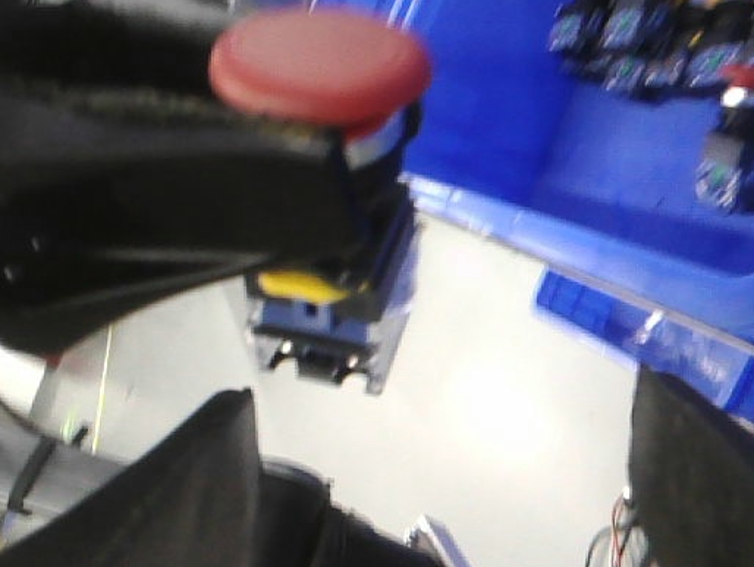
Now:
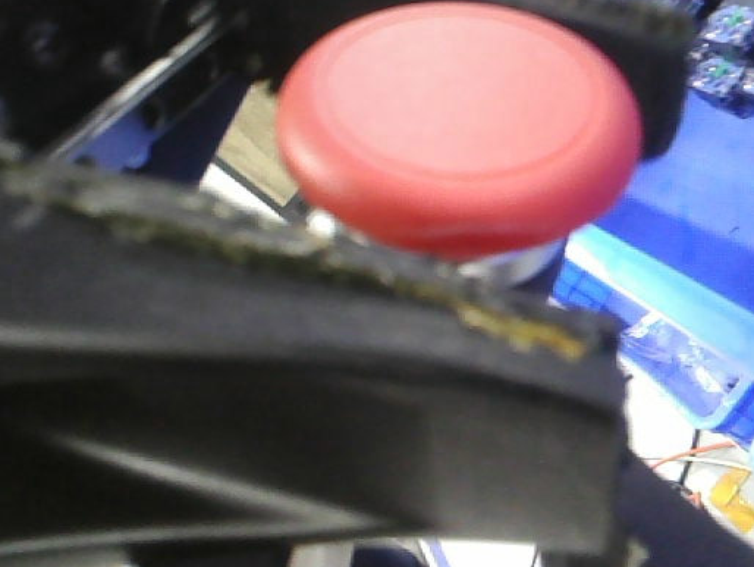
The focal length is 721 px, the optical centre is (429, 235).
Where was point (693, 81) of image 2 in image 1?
[607, 83]
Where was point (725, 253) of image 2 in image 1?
[656, 224]
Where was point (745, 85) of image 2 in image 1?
[648, 77]
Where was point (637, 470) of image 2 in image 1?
on the gripper
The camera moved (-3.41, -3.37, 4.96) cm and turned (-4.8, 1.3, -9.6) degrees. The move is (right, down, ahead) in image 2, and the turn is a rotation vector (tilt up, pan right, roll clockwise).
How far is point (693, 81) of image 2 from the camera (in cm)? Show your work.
In image 1: (607, 83)
Lens distortion: small
With the camera's turn undone = (607, 83) rotated by (4.8, -1.3, 9.6) degrees = (621, 51)
Disparity in x = 621 - 693 = -72 px
Pixels from centre = 621 - 429 = 192 px
Depth = (focal length × move right - pixels from centre × move ahead) / disparity = (721 × (-3.41) - 192 × 4.96) / (-72) = (-2458.61 - 952.32) / (-72) = -3410.93 / (-72) = 47.4 cm
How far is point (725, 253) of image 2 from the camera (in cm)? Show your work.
In image 1: (656, 224)
Lens distortion: small
With the camera's turn undone = (656, 224) rotated by (4.8, -1.3, 9.6) degrees = (642, 201)
Disparity in x = 642 - 725 = -83 px
Pixels from centre = 642 - 429 = 213 px
Depth = (focal length × move right - pixels from centre × move ahead) / disparity = (721 × (-3.41) - 213 × 4.96) / (-83) = (-2458.61 - 1056.48) / (-83) = -3515.09 / (-83) = 42.4 cm
